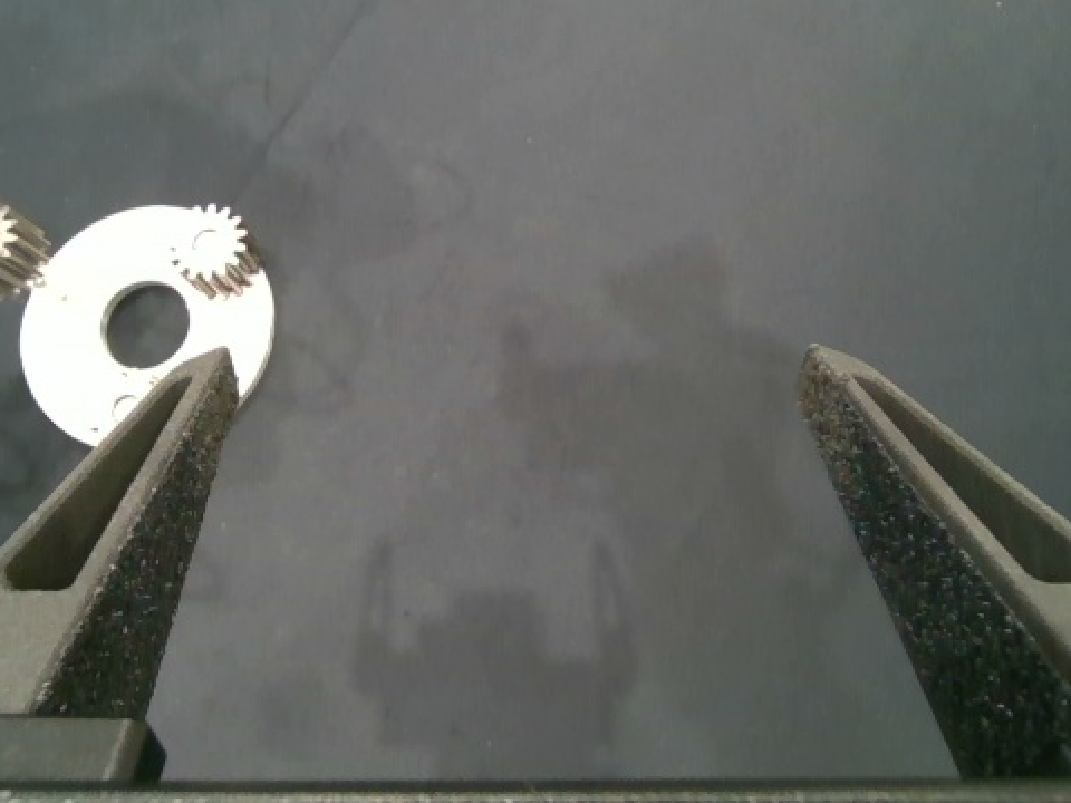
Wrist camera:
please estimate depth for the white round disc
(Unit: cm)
38.5
